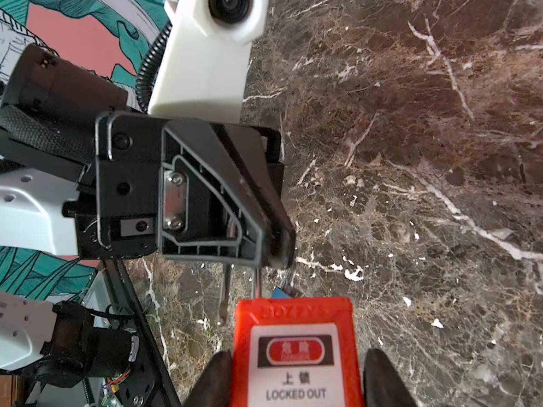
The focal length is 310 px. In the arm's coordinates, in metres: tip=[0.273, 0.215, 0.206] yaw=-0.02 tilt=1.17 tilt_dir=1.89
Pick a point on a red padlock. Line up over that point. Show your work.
Red padlock: pixel (297, 381)
Spot straight below the gripper: (291, 366)
Offset right in the image ≈ 0.006 m
Offset up in the image ≈ -0.004 m
Image right, in the arm's axes = (cos(yaw), sin(yaw)) = (cos(-0.02), sin(-0.02)) = (1.000, -0.020)
Image up, in the arm's axes = (-sin(yaw), cos(yaw)) = (0.020, 1.000)
Move = offset right × image right + offset up × image up = 0.006 × (1.000, -0.020) + (-0.004) × (0.020, 1.000) = (0.006, -0.004) m
Goal = tip + move = (0.273, 0.215) + (0.006, -0.004) = (0.279, 0.211) m
Distance to move = √(0.006² + (-0.004)²) = 0.007 m
Lined up to begin with (within 0.02 m)? 0.007 < 0.02, so yes
